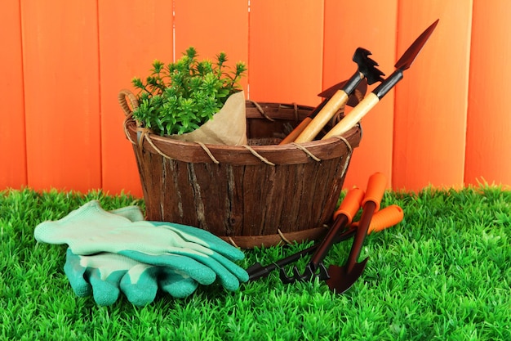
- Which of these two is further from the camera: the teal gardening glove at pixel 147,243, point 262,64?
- Point 262,64.
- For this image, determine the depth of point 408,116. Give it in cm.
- 152 cm.
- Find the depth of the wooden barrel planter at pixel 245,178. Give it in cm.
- 121 cm.
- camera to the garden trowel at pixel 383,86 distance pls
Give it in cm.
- 128 cm.
